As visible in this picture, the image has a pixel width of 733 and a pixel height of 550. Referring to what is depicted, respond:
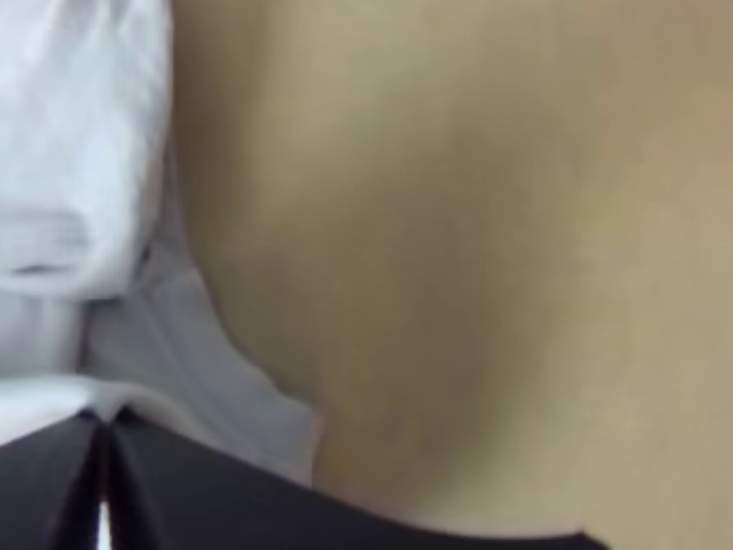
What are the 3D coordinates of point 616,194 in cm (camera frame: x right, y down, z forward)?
(9.8, -2.8, 26.5)

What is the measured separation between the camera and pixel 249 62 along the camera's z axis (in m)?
0.262

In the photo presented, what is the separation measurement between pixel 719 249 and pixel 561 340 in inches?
3.17

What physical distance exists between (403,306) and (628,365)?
3.47 inches

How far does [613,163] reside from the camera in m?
0.268

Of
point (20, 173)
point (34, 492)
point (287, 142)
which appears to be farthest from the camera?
point (287, 142)

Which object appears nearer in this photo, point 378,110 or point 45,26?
point 45,26

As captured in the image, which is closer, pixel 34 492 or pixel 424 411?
pixel 34 492

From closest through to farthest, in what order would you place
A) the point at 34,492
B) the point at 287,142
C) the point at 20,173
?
the point at 34,492, the point at 20,173, the point at 287,142

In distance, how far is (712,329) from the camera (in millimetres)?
258

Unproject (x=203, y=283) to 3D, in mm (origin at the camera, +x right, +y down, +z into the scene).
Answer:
(-56, 3, 243)

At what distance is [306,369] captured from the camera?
24.1 cm

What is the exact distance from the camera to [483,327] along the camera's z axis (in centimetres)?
25.0

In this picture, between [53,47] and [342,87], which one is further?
[342,87]

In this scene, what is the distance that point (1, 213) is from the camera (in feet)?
0.739

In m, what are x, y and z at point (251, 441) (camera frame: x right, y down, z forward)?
(-0.036, 0.054, 0.230)

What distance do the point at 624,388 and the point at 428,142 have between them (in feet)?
0.374

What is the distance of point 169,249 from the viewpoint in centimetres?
24.3

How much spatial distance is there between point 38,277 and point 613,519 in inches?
8.73

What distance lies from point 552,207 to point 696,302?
0.069m

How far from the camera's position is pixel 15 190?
0.226 metres

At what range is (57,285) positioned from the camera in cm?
22.8

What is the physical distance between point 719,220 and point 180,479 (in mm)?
260
